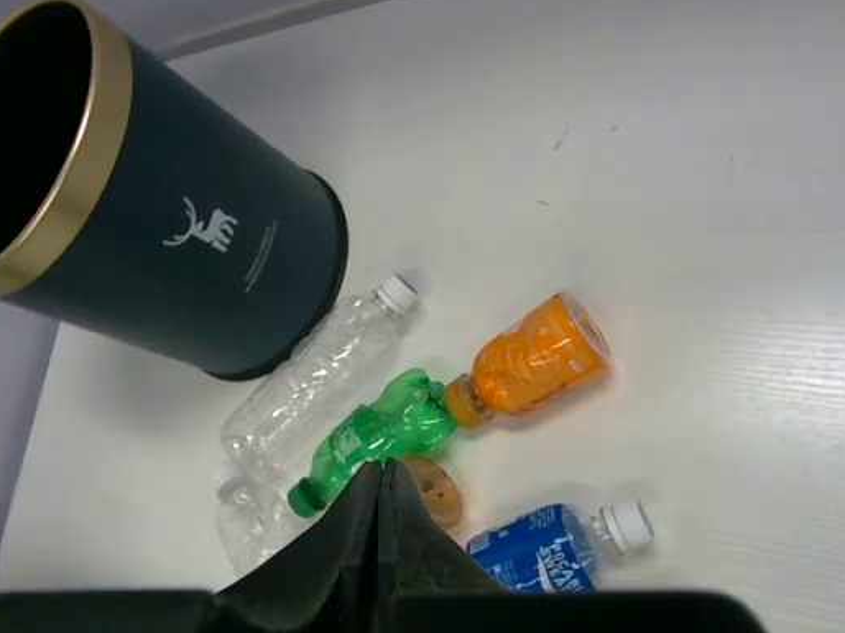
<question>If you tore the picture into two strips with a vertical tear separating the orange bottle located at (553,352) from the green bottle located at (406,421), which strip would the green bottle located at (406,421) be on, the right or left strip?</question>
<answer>left</answer>
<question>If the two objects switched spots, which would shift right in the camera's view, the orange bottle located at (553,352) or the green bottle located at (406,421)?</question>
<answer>the green bottle</answer>
